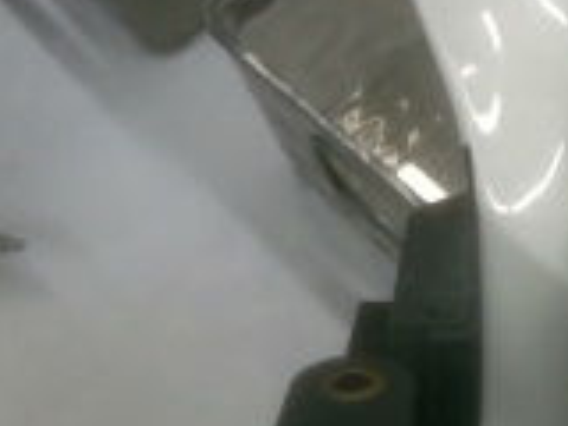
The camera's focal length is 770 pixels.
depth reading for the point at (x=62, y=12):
0.30 meters
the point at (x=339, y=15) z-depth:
0.22 meters
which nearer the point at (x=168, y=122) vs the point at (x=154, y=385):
the point at (x=154, y=385)
